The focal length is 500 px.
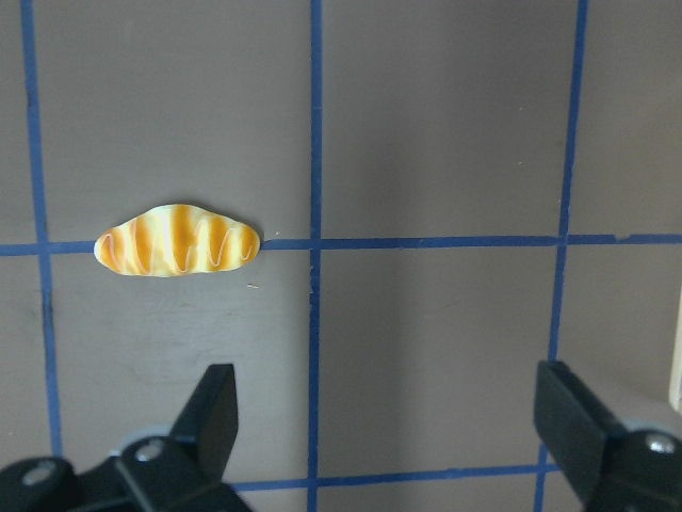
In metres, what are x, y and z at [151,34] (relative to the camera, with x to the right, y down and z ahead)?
(-0.166, -0.185, 0.418)

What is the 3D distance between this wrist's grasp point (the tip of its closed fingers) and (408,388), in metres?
0.348

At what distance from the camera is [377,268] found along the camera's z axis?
0.469 m

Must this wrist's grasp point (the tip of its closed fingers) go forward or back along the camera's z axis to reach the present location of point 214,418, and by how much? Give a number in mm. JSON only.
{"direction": "back", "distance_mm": 38}

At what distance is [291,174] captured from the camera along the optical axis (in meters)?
0.447

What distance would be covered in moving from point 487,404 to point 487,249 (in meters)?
0.159

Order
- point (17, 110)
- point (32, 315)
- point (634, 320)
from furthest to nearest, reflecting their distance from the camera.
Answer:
point (634, 320), point (32, 315), point (17, 110)

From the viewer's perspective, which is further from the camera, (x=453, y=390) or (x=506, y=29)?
(x=453, y=390)

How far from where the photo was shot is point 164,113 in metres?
0.429

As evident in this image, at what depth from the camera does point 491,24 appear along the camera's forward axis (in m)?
0.443

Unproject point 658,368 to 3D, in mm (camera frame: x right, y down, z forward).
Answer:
(320, 118, 515)

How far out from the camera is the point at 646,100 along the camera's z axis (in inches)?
18.36

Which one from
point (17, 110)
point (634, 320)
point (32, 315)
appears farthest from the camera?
point (634, 320)

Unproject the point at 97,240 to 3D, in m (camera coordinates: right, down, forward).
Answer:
(-0.211, -0.012, 0.417)

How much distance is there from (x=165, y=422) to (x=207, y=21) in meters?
0.364

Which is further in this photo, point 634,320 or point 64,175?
point 634,320

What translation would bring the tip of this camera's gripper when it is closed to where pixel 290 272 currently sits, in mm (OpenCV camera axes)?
(-66, -22, 302)

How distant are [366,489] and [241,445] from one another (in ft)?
0.440

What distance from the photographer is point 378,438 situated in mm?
497

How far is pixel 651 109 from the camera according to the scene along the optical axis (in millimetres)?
468

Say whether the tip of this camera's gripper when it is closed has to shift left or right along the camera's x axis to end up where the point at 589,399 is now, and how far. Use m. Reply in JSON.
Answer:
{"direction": "right", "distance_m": 0.046}

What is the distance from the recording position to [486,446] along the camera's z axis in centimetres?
51.0

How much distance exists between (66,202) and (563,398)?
1.433 feet

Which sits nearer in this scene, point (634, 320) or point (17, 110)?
point (17, 110)

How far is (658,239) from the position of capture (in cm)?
49.1

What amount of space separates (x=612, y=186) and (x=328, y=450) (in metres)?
0.377

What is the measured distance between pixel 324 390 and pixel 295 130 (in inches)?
9.70
